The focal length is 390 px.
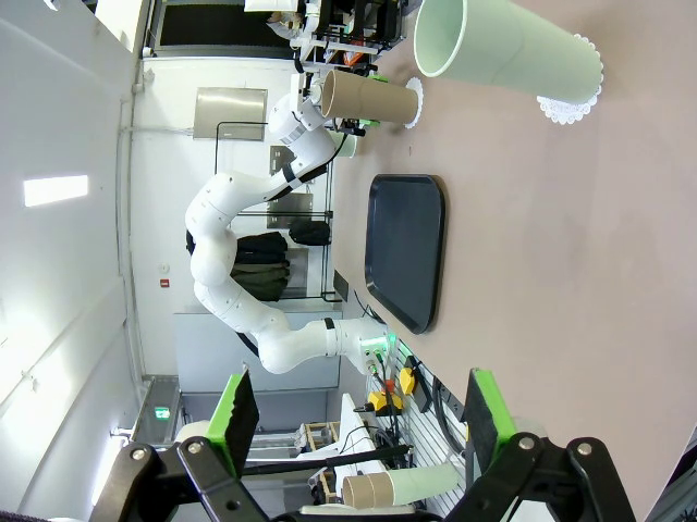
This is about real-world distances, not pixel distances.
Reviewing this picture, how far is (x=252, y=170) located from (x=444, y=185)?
410.4 cm

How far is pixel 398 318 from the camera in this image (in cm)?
72.0

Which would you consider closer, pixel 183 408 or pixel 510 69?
pixel 510 69

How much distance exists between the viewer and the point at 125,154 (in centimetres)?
379.1

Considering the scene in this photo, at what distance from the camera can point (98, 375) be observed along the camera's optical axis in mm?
3152

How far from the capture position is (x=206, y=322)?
4194 mm

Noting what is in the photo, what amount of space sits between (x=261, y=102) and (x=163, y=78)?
1.253m

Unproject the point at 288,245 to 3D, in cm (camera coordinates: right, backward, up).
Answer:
(-76.0, -476.0, 31.8)

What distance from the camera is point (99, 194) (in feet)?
10.596

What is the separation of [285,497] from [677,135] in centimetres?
420.5

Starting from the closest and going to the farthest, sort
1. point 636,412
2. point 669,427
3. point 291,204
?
point 669,427
point 636,412
point 291,204

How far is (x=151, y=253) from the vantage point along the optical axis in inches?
168.97

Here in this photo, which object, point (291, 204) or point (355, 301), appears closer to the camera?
point (355, 301)

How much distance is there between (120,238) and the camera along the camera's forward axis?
3909mm

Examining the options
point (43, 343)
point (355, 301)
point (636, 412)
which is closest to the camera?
point (636, 412)

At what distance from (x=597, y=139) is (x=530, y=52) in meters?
0.110

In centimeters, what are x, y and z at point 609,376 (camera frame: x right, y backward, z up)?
(22.8, -28.4, -9.3)

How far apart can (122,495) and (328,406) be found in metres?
5.373

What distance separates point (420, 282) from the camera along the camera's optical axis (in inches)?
25.85

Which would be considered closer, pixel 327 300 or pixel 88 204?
pixel 88 204

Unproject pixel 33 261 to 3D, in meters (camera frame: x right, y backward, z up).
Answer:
(-2.136, -2.035, 0.065)

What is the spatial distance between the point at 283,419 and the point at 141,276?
104.90 inches

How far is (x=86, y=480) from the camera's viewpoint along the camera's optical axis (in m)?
2.452
